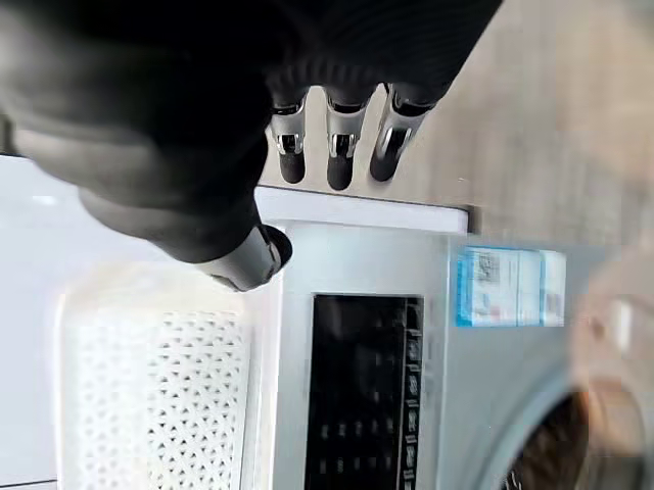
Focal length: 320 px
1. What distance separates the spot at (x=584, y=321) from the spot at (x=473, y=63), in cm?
roughly 83.4 cm
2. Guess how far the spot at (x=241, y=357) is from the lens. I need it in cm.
Estimated at 32.4 cm.
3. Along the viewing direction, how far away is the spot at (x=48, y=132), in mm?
Estimated at 55 mm.
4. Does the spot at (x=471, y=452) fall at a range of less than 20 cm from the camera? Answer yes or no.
No.
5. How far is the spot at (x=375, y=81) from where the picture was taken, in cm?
The camera is 8.6 cm from the spot at (x=375, y=81).
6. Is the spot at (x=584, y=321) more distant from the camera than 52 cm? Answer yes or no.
No.
